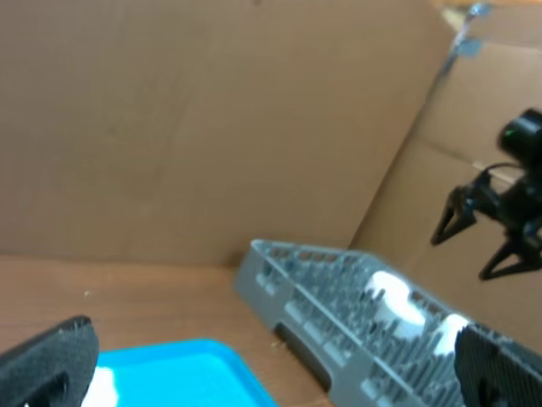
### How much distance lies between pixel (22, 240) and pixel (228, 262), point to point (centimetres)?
I'd say 41.3 cm.

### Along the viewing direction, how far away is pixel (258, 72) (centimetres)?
Depth: 69.3 cm.

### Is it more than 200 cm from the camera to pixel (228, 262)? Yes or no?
no

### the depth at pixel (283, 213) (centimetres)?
Pixel (283, 213) sits about 90.4 cm away.

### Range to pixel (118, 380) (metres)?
About 0.449 m.

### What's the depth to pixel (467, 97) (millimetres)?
1014 mm from the camera.

